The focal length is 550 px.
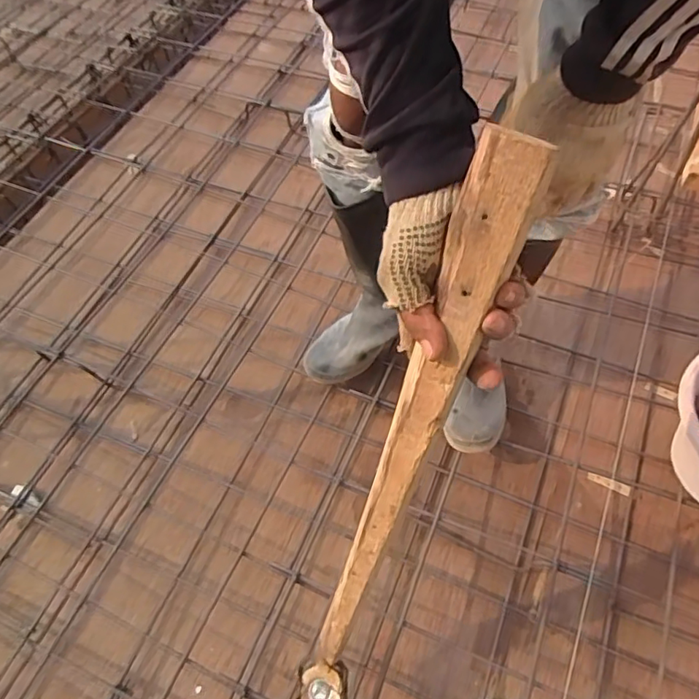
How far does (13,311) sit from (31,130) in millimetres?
657

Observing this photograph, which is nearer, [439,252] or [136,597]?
[439,252]

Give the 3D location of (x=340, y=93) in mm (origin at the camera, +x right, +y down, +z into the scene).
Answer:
(-10, -272, 584)

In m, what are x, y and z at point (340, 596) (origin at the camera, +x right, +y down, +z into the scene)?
(-0.010, 0.262, 0.583)

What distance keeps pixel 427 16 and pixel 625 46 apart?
0.502 feet

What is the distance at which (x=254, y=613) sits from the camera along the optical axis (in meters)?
0.838

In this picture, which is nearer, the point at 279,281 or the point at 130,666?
the point at 130,666

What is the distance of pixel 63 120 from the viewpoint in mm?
1529

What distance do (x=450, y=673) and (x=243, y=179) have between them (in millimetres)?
1147

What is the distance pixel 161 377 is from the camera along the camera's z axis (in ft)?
3.602

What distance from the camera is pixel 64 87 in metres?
1.643

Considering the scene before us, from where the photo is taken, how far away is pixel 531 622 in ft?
2.675

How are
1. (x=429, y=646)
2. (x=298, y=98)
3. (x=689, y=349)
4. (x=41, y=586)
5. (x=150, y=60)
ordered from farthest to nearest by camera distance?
1. (x=150, y=60)
2. (x=298, y=98)
3. (x=689, y=349)
4. (x=41, y=586)
5. (x=429, y=646)

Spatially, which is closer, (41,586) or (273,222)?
(41,586)

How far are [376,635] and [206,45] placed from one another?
1.749 metres

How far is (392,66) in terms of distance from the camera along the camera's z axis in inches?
14.29

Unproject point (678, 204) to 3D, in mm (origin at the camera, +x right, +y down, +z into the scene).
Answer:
(766, -337, 1279)

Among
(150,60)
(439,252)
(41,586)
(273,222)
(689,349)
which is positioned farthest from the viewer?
(150,60)

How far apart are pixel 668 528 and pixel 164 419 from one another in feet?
2.888

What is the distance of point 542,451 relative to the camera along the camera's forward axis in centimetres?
94.7

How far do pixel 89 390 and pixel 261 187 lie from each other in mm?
634

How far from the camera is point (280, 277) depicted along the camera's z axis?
3.929ft

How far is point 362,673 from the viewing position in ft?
2.538
